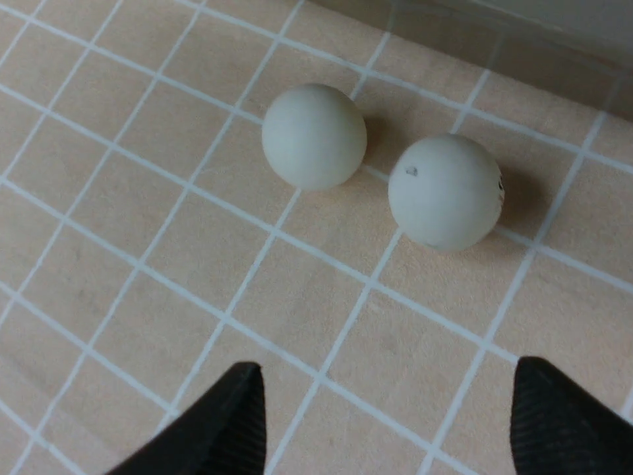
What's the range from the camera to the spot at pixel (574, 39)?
13.7cm.
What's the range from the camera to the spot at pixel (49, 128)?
30.5cm.
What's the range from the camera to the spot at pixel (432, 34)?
22.8cm.
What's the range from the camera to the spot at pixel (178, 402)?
23.7cm.
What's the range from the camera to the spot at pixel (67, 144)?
29.8cm.
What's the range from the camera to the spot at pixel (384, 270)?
22.6cm.
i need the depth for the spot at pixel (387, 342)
21.7cm.
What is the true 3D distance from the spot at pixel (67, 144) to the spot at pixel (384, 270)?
17.0cm.
